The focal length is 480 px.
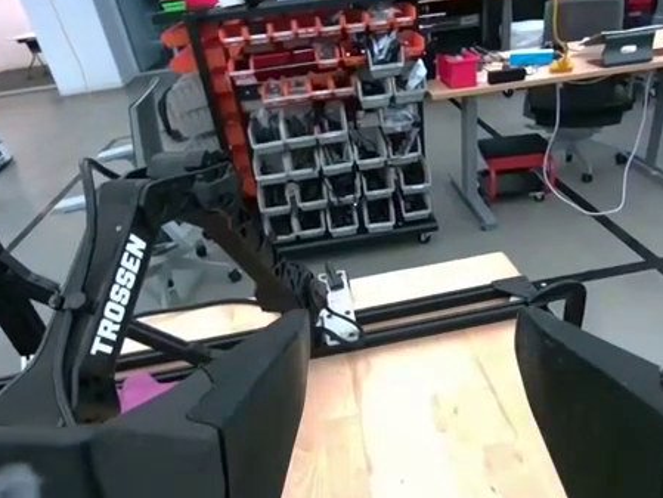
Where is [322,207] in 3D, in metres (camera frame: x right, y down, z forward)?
(-0.040, -0.211, 2.444)

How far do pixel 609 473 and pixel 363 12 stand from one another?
230.2cm

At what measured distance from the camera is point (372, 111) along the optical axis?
7.471 ft

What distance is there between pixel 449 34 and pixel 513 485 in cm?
499.3

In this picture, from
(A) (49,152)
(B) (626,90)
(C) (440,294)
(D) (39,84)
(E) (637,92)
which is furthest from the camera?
(D) (39,84)

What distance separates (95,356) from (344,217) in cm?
220.6

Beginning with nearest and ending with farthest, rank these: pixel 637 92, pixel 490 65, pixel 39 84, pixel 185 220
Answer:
1. pixel 185 220
2. pixel 490 65
3. pixel 637 92
4. pixel 39 84

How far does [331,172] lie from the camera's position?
237.1 centimetres

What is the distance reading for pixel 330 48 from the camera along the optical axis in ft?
7.10

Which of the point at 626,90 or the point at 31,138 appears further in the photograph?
the point at 31,138

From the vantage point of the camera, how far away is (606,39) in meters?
2.17

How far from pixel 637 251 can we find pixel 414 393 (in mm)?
2087

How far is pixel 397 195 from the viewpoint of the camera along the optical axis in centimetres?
247.2

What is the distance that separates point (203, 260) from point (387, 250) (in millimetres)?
952

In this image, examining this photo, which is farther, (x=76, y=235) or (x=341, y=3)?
(x=76, y=235)

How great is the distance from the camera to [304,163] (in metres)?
2.40

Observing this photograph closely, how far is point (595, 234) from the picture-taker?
240.0 centimetres

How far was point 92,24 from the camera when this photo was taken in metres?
5.42

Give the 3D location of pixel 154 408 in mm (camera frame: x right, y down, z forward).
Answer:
(-23, 21, 64)

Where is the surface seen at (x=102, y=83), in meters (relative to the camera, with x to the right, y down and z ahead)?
(-2.648, -1.924, 5.708)

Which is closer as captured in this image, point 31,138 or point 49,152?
point 49,152

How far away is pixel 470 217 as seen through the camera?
2720 millimetres

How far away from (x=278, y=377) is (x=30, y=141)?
6.33 metres
